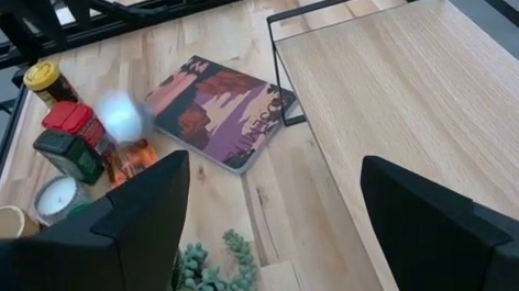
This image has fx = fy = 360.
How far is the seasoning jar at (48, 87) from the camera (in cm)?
49.5
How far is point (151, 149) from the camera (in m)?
0.51
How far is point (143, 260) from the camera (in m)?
0.07
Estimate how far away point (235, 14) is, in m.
0.69
